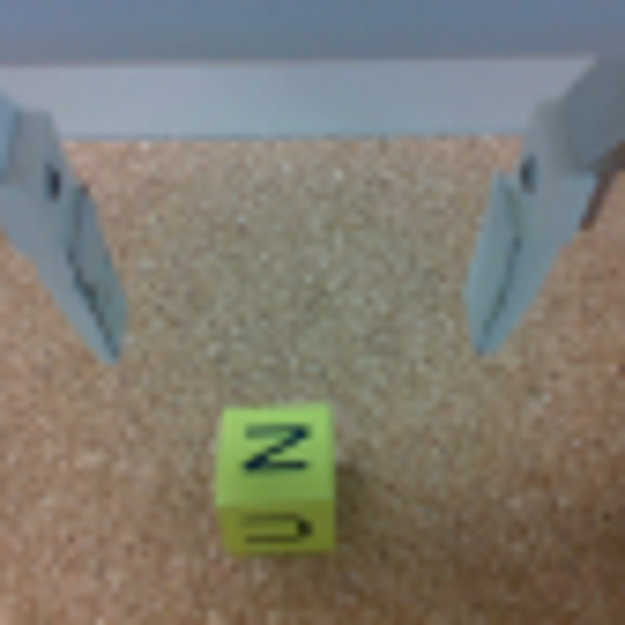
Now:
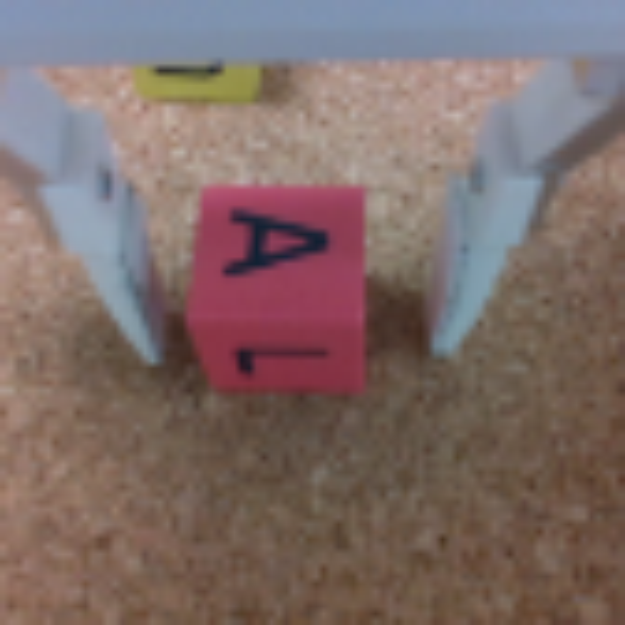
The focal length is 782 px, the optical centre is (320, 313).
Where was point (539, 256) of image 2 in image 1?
out of view
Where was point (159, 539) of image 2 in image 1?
out of view
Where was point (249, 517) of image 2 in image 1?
out of view
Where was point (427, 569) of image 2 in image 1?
out of view
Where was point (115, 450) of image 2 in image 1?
out of view
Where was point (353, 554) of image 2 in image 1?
out of view
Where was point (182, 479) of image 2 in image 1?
out of view
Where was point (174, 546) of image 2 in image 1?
out of view
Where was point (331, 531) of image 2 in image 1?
out of view
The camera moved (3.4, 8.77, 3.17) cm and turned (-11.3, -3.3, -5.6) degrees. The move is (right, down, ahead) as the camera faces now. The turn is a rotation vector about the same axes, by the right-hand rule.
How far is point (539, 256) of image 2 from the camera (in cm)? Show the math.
Same point in image 1: out of view, so can't triangulate
Depth ≈ 19.8 cm
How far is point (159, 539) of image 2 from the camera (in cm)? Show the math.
Same point in image 1: out of view, so can't triangulate
Depth ≈ 16.5 cm
